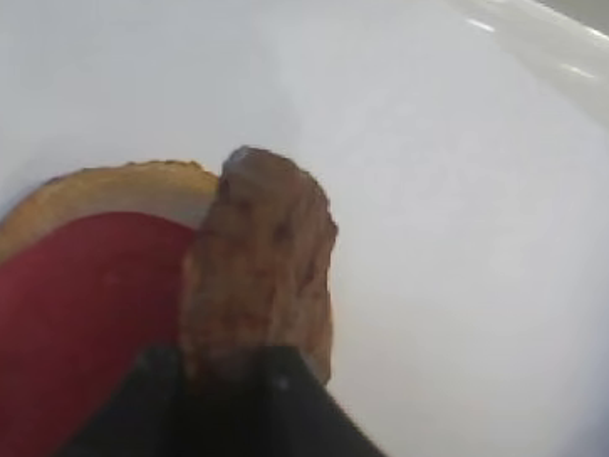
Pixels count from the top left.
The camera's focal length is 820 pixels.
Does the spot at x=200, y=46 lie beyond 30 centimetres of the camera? nope
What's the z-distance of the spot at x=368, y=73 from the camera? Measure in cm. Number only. 23.0
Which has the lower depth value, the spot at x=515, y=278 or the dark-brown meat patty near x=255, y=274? dark-brown meat patty near x=255, y=274
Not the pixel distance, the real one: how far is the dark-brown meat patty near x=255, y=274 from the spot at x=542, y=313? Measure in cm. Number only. 13.7
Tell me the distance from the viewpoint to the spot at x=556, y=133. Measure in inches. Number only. 9.4
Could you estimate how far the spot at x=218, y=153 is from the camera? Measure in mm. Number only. 222
